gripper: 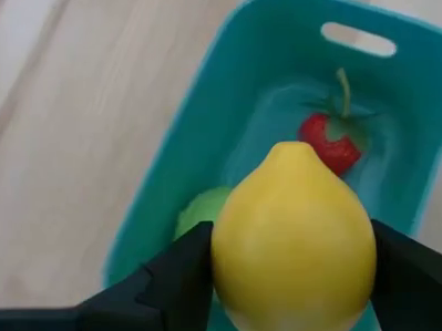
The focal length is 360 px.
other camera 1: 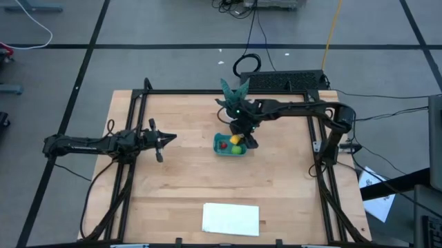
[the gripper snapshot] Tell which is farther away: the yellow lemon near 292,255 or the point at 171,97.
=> My answer is the point at 171,97.
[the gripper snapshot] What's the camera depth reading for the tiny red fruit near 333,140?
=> 156 mm or so.
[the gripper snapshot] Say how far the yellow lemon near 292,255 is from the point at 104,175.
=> Estimated: 160 mm.
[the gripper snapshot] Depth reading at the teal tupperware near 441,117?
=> It's 139 mm away.
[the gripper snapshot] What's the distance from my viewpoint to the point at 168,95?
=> That's 216 mm.
